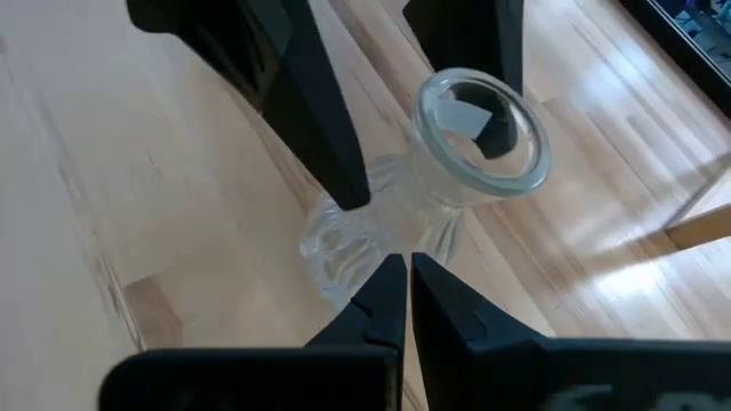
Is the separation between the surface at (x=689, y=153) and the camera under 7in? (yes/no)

No.

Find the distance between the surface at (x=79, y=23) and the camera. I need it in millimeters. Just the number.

188

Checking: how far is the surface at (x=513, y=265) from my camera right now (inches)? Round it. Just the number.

9

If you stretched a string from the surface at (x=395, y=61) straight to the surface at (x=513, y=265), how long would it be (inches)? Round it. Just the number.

6

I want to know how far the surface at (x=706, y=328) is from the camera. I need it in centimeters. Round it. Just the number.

25

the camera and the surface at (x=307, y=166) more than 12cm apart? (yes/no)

No.

